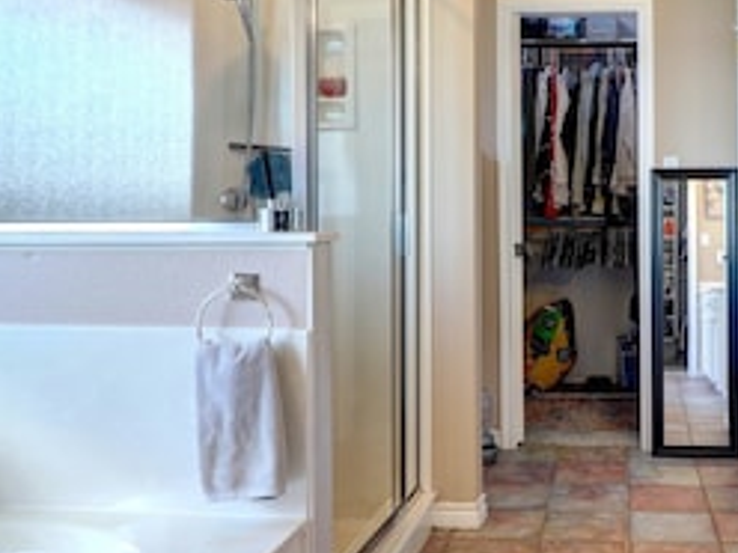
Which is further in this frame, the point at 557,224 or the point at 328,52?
the point at 557,224

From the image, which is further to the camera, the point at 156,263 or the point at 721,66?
the point at 721,66

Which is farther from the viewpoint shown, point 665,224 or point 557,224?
point 557,224

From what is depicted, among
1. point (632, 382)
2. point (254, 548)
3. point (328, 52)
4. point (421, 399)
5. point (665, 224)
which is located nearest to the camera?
point (254, 548)

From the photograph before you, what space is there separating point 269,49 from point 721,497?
231 cm

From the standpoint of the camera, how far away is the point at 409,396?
9.12ft

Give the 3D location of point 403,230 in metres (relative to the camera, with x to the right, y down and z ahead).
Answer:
(0.15, -0.17, 2.73)

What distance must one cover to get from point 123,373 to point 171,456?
22cm

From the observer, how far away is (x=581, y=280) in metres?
4.44

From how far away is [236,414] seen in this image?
181cm

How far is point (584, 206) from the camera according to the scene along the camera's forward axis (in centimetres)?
421

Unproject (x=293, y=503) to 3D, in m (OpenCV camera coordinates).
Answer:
(-0.13, 0.49, 1.85)

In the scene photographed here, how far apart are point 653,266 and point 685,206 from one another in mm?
319

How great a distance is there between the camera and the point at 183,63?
2499mm

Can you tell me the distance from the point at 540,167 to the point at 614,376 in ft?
4.37

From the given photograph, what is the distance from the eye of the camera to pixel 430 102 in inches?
107

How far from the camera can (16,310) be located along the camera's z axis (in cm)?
203

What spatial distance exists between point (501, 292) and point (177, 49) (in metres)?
1.78

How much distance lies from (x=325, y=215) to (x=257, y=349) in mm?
511

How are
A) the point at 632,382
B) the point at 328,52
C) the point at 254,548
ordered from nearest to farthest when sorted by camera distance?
1. the point at 254,548
2. the point at 328,52
3. the point at 632,382

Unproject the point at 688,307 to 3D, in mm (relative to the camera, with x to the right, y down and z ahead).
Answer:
(1505, 153, 3373)

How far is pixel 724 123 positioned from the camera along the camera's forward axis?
3.30 metres

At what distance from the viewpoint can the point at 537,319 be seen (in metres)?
4.49
